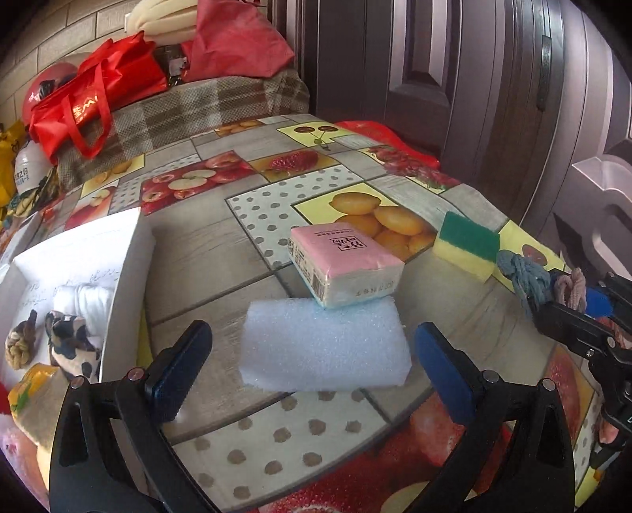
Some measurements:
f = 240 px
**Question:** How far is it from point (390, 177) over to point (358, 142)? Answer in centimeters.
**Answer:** Approximately 13.6 centimeters.

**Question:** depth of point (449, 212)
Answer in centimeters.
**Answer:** Estimated at 19.4 centimeters.

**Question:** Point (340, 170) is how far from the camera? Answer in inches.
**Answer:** Roughly 11.7 inches.

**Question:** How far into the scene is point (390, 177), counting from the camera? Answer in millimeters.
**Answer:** It's roughly 290 millimeters from the lens.

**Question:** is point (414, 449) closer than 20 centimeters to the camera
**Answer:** Yep

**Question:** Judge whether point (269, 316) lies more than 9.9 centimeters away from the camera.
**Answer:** Yep

